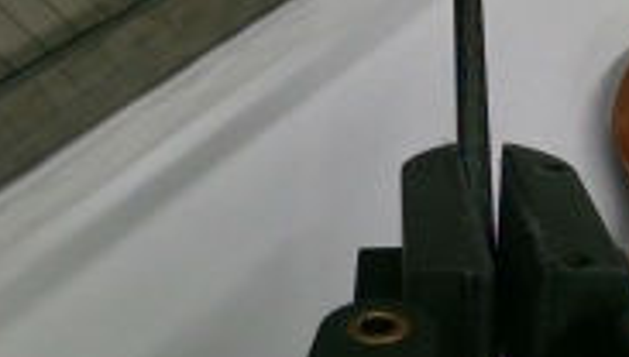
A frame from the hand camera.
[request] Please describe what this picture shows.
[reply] The picture shows a black gripper with a thin, dark, rod-like object between its jaws above a pale surface, with part of a reddish-brown object at the right edge and a darker area in the upper left corner.
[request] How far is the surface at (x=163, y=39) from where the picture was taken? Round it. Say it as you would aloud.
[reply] Twenty centimetres.
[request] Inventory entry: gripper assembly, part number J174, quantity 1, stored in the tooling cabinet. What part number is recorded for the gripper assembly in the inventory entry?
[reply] The recorded part number is J174.
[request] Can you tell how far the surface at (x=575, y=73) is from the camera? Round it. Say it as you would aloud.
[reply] Twenty-two centimetres.
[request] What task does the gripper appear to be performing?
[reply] Holding a thin, dark rod.
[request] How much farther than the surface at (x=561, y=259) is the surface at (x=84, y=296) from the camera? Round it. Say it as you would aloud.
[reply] Eleven centimetres.
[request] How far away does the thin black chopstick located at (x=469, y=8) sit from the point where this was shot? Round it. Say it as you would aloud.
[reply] Twelve centimetres.
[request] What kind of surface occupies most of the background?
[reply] Most of the background is a smooth, pale white or light grey surface.
